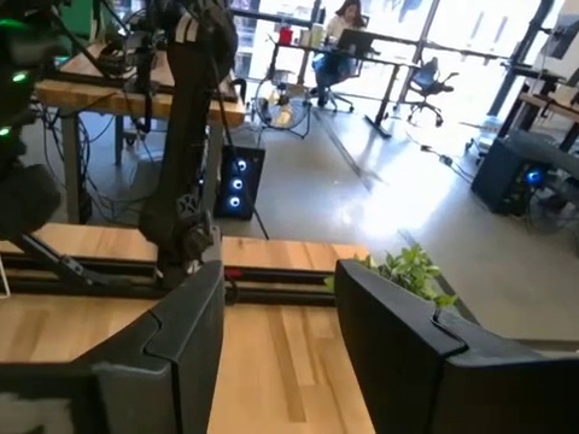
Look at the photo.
### How far apart are the spot at 44,159 and the spot at 578,37 in real space, point to point?
[A] 4.50 m
[B] 6.90 m
A

### Is the spot at 422,62 further back in the scene than the spot at 325,347?
[A] No
[B] Yes
B

### Quick one: depth of the spot at 147,172?
[A] 9.13 m
[B] 17.29 m
[C] 2.55 m
[D] 4.82 m
C

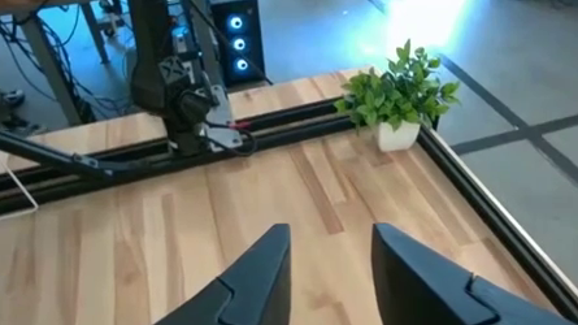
### How far apart are the spot at 518,17 and the spot at 535,31 in real space, point to point?
[A] 0.05 m
[B] 0.03 m
[C] 0.11 m
[D] 0.23 m
D

### Is the spot at 304,167 further back in the scene than the spot at 191,241?
[A] No
[B] Yes
B

### Quick one: depth of the spot at 515,99?
[A] 2.21 m
[B] 21.97 m
[C] 4.75 m
[D] 10.21 m
A

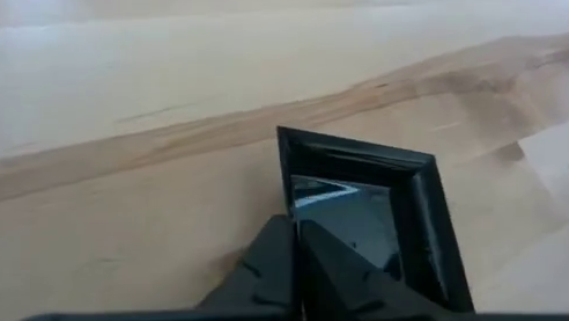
### How far apart are the spot at 490,234 and the spot at 222,84 in real space, point to point?
[A] 0.41 m
[B] 0.12 m
[C] 0.27 m
[D] 0.18 m
B

### Is the spot at 222,84 further back in the scene than the spot at 300,57?
[A] Yes
[B] No
B

### Quick one: depth of the spot at 301,8?
[A] 0.08 m
[B] 0.17 m
B

